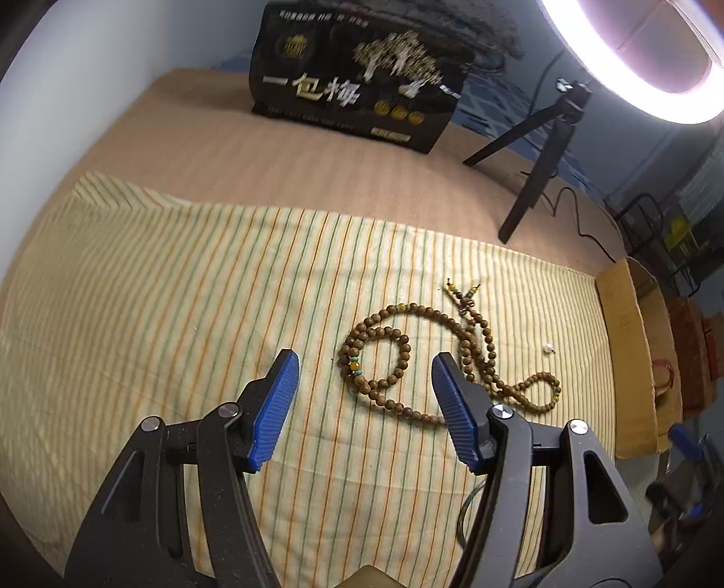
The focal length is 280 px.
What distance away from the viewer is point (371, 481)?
14.0cm

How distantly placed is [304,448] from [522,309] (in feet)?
0.721

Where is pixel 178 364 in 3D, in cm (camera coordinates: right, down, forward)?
(-11.5, 5.0, 14.2)

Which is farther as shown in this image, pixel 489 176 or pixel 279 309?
pixel 489 176

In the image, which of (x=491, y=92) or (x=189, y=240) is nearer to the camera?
(x=189, y=240)

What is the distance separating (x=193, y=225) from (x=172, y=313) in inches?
2.95

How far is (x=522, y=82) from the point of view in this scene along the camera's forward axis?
1.012 m

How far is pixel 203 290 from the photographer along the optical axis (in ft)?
0.555

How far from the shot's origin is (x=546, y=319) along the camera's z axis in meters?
0.236

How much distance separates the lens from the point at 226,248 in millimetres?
188

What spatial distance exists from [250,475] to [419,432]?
110mm

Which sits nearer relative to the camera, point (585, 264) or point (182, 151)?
point (182, 151)

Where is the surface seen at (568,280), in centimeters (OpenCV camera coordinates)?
(25.5, -0.6, 27.8)

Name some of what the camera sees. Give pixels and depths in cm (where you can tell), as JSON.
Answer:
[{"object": "striped cloth", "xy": [180, 317], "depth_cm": 15.6}, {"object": "long brown bead necklace", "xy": [398, 357]}]

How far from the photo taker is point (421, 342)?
19.3 cm

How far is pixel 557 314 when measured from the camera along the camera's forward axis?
244 mm

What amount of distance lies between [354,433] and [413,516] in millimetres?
74

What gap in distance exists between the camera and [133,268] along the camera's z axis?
158mm
